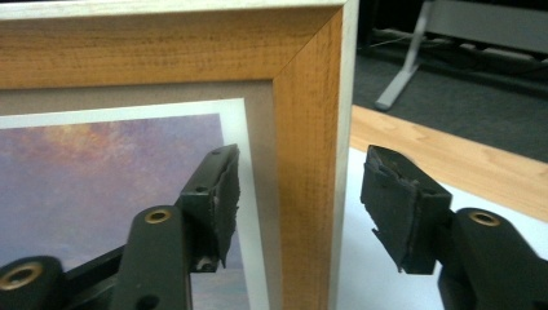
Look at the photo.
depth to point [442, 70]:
57.5 in.
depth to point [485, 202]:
9.7 in.
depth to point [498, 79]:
54.1 in.
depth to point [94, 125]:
4.0 in.
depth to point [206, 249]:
2.9 in.
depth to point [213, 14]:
3.1 in.
